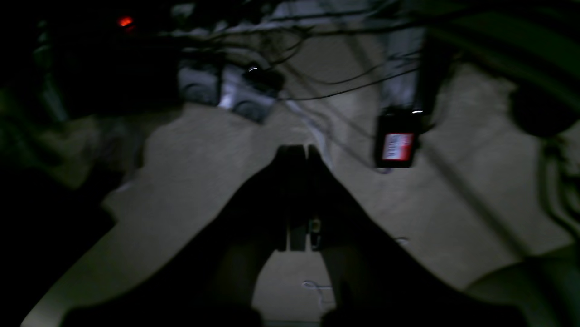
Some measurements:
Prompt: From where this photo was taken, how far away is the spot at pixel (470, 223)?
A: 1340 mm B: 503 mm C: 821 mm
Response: C

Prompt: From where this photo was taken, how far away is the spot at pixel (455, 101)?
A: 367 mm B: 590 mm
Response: B

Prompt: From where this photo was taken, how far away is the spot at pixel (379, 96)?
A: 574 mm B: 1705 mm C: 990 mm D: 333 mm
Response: A

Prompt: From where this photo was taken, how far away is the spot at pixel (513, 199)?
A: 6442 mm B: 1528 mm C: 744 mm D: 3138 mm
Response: C

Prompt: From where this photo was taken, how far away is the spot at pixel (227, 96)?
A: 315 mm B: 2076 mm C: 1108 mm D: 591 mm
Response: D

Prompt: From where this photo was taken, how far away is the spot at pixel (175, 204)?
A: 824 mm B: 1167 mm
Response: A

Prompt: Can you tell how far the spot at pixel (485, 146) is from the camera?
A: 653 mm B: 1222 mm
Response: A

